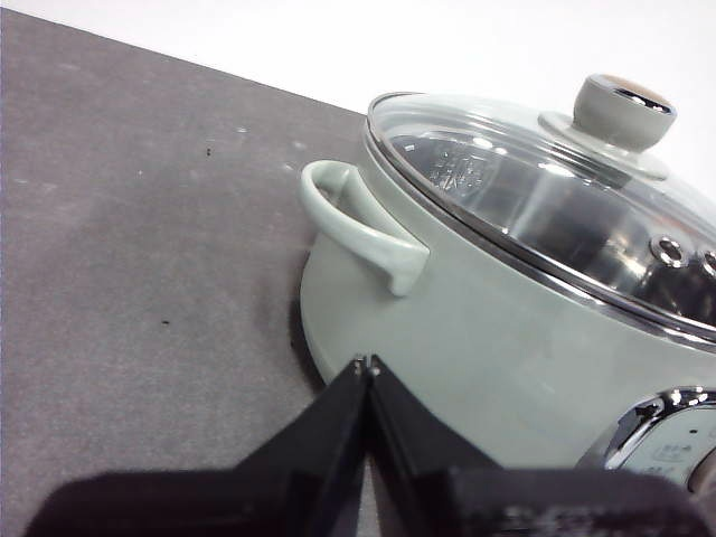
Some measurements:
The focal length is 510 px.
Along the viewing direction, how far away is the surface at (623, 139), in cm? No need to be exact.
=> I'd say 24 cm.
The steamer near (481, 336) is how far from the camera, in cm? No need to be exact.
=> Close to 19 cm.
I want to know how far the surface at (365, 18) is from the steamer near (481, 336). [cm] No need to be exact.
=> Close to 64 cm.
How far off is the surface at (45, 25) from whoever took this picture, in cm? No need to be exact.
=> Looks like 61 cm.
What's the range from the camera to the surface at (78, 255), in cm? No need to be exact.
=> I'd say 30 cm.
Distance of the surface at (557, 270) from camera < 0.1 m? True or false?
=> False.
